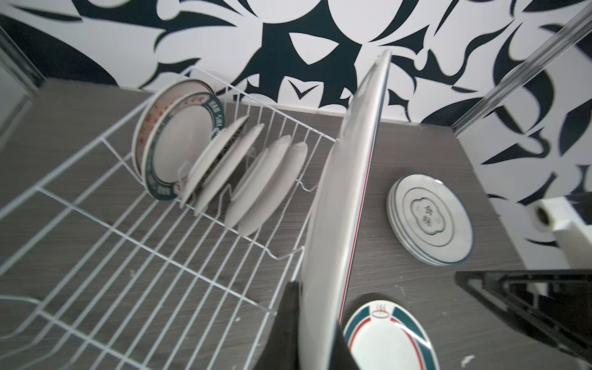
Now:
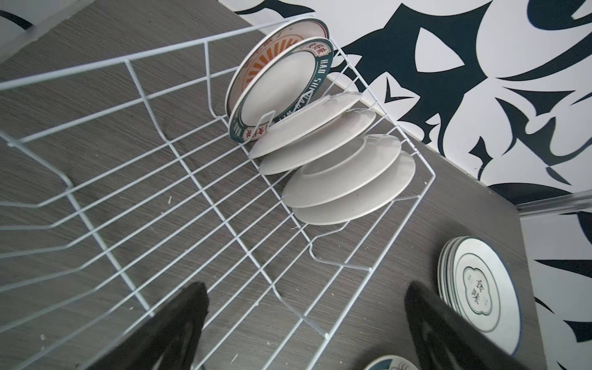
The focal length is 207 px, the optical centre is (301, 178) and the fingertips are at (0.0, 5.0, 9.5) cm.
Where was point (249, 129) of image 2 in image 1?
[177, 184]
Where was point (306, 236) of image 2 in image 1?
[259, 245]
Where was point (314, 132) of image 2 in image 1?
[221, 161]
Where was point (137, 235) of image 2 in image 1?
[112, 315]
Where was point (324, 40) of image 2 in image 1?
[196, 93]
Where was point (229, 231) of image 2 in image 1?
[190, 273]
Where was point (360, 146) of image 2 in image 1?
[263, 153]
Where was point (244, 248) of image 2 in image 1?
[208, 280]
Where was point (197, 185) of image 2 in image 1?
[149, 250]
